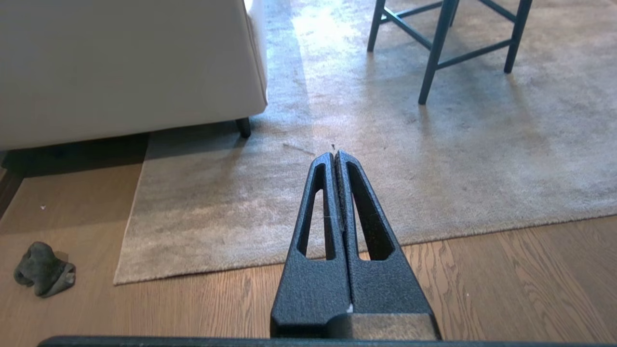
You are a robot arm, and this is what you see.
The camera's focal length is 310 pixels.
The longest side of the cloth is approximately 0.134 m.
